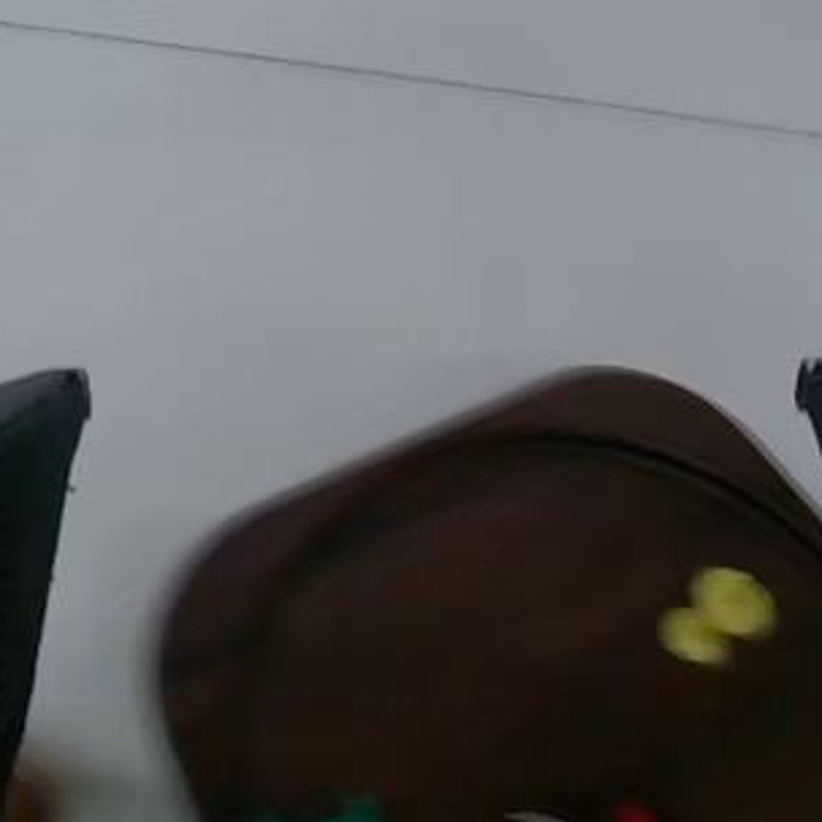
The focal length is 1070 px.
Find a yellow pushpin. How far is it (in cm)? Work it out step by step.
Position in the image: (728, 600)
Endpoints: (693, 602), (771, 602)
Apparent size = 771 - 693 = 78 px
True size ≈ 1.2 cm
Depth = focal length · true size / apparent size = 1070 · 1.2 / 78 = 16.5 cm
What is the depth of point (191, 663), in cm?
15.4
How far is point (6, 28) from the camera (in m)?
0.245
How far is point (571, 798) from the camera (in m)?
0.147
